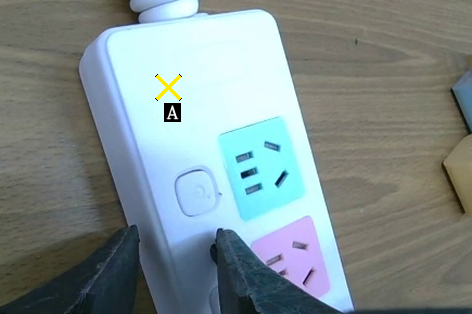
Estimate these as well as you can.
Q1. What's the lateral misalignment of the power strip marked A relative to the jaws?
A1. left 0.2 cm

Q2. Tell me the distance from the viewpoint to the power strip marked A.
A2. roughly 14.6 cm

